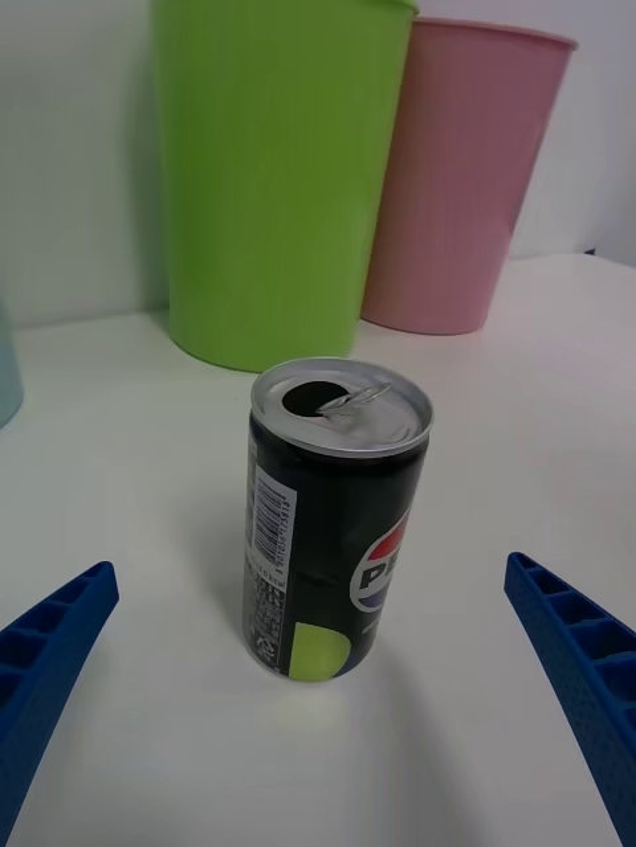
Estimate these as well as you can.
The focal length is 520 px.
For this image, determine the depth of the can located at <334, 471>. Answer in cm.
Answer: It's 13.3 centimeters away.
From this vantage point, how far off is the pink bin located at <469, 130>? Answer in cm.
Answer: Looks like 37.2 centimeters.
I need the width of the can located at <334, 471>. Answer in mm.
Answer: Around 48 millimeters across.
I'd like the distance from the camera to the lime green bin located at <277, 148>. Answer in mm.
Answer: About 292 millimeters from the camera.
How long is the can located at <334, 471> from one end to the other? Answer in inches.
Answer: Roughly 4.4 inches at its longest.
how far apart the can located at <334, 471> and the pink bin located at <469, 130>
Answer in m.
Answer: Close to 0.344 meters.
